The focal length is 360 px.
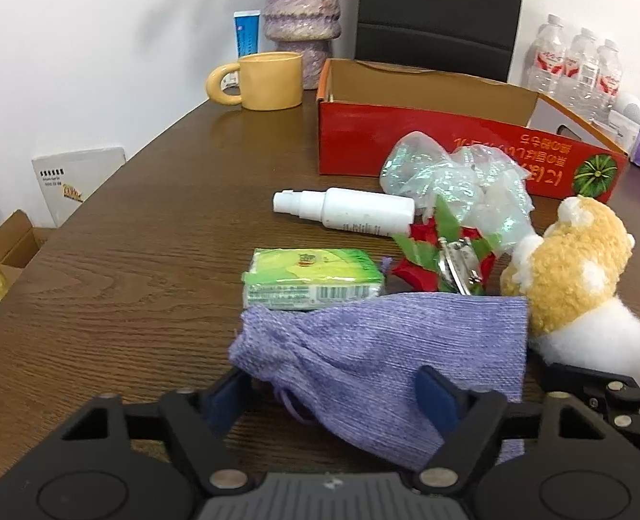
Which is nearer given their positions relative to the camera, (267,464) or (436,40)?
(267,464)

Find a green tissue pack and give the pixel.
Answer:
(313,278)

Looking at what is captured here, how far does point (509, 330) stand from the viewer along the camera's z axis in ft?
0.458

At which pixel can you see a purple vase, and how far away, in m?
[302,11], 0.472 m

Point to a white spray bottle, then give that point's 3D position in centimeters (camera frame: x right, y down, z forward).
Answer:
(347, 210), at (1.8, -3.3, 23.6)

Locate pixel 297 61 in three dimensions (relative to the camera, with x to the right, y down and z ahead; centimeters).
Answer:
(-3.4, -28.1, 45.2)

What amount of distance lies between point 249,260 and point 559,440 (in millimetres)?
202

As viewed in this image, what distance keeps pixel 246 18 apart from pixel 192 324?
1.862 ft

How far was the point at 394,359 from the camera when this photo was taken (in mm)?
140

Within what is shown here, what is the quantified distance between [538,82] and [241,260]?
25.83 inches

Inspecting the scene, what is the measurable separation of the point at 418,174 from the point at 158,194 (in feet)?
0.731

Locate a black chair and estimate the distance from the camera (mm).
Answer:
[438,16], 443 mm

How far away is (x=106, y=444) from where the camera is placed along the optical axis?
6.0cm

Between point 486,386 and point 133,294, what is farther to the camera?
point 133,294

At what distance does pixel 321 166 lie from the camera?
1.037 feet

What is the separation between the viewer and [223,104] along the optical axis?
1.591ft

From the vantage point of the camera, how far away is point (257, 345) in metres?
0.128

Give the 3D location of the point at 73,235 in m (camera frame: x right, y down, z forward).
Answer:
(-0.214, -0.025, 0.259)

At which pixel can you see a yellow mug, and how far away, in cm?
[265,80], 45.0 cm

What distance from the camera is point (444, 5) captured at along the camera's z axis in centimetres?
42.9

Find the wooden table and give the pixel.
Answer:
(145, 275)

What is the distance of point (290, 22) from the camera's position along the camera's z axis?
488 mm

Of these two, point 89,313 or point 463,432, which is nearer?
point 463,432
